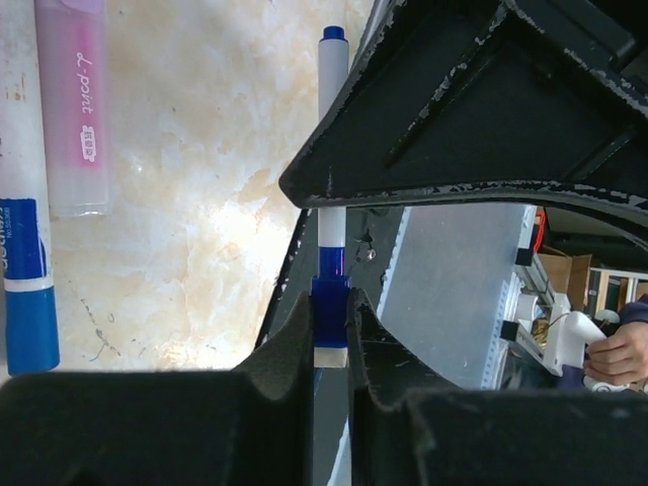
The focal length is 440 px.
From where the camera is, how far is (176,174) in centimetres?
21.2

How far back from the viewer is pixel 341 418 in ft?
1.118

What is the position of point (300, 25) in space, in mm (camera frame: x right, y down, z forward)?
(-15, -133, 268)

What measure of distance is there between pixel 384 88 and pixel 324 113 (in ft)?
0.067

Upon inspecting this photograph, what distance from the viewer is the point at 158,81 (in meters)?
0.200

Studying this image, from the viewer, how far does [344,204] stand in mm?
133

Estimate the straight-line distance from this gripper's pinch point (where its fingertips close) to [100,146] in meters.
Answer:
0.108

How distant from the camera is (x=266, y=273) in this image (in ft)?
0.876

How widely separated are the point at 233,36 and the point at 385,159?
0.490 feet

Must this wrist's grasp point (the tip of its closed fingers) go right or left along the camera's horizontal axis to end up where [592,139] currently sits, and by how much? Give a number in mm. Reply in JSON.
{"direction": "right", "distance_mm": 59}

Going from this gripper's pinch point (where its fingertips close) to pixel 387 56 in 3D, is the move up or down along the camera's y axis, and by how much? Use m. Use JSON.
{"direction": "up", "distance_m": 0.071}

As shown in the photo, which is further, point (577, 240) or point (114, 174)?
point (577, 240)

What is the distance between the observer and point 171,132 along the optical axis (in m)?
0.207

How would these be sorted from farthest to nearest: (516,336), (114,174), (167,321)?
1. (516,336)
2. (167,321)
3. (114,174)

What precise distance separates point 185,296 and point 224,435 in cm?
19.2

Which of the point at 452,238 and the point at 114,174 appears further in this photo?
the point at 452,238

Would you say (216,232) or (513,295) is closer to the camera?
(216,232)

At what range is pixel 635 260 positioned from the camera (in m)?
3.966

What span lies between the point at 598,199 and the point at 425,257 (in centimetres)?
34.4

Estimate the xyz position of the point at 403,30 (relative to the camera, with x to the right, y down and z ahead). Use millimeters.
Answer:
(21, -57, 117)

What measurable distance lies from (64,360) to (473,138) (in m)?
0.176

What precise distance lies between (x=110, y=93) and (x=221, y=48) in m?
0.067

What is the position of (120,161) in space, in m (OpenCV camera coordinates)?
(-0.087, -0.035, 0.190)

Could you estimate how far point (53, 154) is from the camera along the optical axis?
15.9 cm

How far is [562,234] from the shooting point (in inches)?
172.59

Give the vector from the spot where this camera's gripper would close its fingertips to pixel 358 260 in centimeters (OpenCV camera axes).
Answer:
(2.3, -0.6, 18.8)

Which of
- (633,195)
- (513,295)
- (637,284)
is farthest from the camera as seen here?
(637,284)
